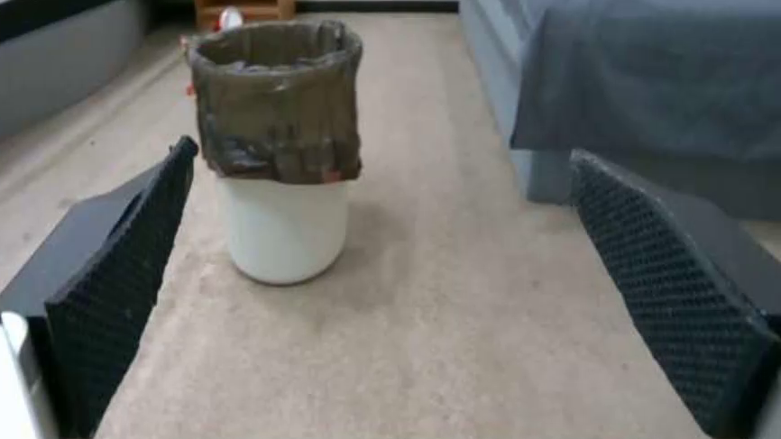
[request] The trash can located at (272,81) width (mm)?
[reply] 213 mm
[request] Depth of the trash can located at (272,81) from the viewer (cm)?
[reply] 54.9 cm
